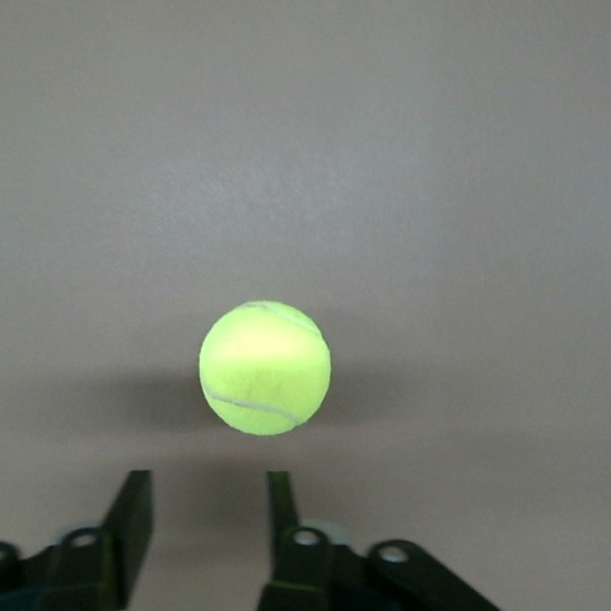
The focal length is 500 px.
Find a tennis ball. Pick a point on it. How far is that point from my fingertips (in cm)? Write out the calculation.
Where the fingertips would meet: at (207, 497), depth ≈ 16.4 cm
Tennis ball: at (264, 355), depth ≈ 22.8 cm
Ahead = object depth - fingertip depth = 22.8 - 16.4 = 6.4 cm
Right of the fingertips ≈ 2.2 cm
Down from the fingertips ≈ -4.2 cm
Straight-line distance = sqrt(ahead^2 + right^2 + down^2) = sqrt(6.4^2 + 2.2^2 + (-4.2)^2) = 8.0 cm
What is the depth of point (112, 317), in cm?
27.8
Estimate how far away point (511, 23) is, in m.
0.267
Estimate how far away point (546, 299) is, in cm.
27.3
